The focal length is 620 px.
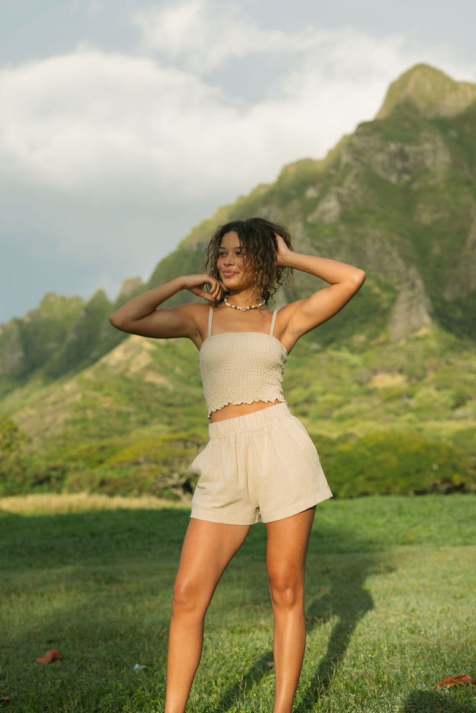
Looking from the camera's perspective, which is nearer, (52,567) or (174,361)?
(52,567)

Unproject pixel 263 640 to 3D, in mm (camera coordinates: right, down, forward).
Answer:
(181, 1988, 4328)

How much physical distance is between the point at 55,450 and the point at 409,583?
45304 millimetres

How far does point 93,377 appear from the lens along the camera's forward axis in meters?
70.6

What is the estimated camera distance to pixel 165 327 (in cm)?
304

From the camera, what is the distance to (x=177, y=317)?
3.06 meters

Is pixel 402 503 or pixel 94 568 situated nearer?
pixel 94 568

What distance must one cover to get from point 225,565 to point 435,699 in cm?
124

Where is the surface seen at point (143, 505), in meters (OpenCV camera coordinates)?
(-3.07, 4.87, 20.12)

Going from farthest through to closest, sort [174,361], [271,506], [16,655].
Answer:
[174,361] → [16,655] → [271,506]

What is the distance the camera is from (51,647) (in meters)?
4.41

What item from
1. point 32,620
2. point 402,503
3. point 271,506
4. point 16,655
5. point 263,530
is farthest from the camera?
point 402,503

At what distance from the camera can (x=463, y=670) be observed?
10.8 feet

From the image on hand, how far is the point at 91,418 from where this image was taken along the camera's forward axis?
60.3 meters

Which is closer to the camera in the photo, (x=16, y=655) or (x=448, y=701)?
(x=448, y=701)

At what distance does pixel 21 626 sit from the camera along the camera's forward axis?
5.16m

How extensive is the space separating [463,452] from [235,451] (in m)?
28.2

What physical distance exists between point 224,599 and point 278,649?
4.04m

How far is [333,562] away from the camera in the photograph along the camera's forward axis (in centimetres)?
995

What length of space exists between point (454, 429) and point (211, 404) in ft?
137

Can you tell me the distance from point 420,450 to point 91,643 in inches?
889

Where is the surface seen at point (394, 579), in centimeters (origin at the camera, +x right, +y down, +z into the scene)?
(196, 279, 771)

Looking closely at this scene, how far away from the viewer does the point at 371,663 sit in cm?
352
